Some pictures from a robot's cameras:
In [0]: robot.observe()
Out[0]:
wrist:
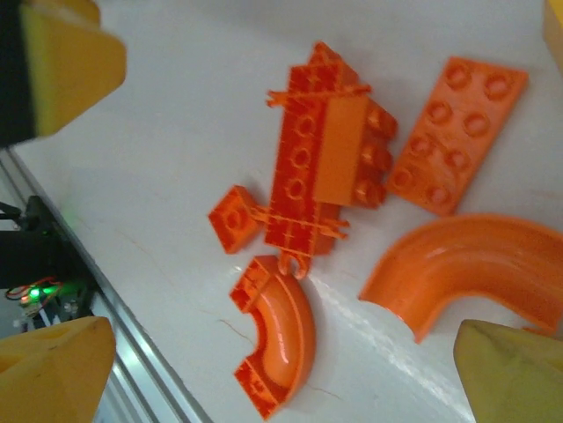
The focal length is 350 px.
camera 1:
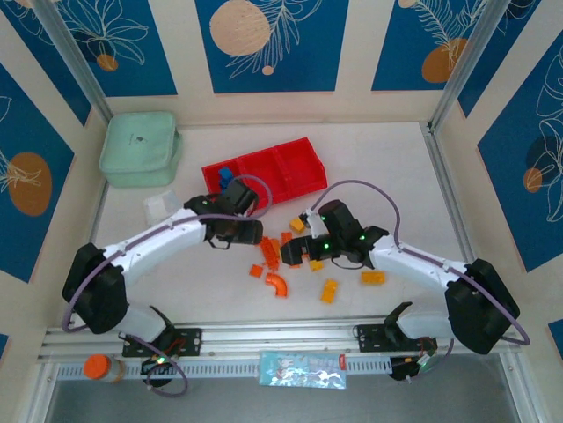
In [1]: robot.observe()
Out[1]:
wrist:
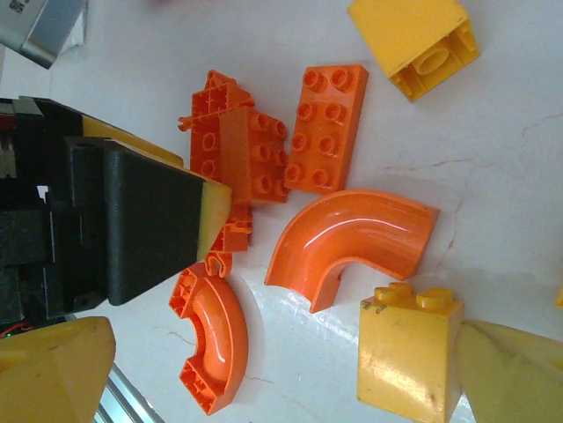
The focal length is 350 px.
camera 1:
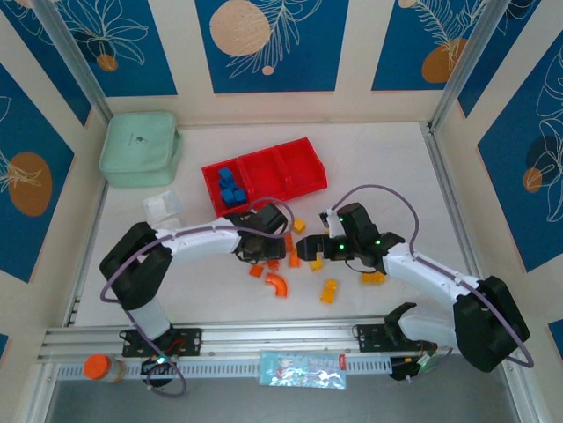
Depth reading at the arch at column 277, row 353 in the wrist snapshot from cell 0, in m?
0.190 m
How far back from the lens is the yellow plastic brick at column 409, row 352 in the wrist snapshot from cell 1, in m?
0.120 m
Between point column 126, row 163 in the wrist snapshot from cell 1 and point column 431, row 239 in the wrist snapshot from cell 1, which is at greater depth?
point column 431, row 239 in the wrist snapshot from cell 1
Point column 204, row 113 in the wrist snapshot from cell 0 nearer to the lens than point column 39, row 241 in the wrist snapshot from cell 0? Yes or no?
yes
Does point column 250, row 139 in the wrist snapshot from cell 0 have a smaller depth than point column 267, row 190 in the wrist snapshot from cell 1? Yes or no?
no
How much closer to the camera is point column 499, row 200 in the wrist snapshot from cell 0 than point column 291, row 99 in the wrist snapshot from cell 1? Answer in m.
0.053 m
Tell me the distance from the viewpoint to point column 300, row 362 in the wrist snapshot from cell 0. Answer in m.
0.180 m
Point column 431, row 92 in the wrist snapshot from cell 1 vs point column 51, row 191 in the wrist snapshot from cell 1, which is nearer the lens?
point column 51, row 191 in the wrist snapshot from cell 1
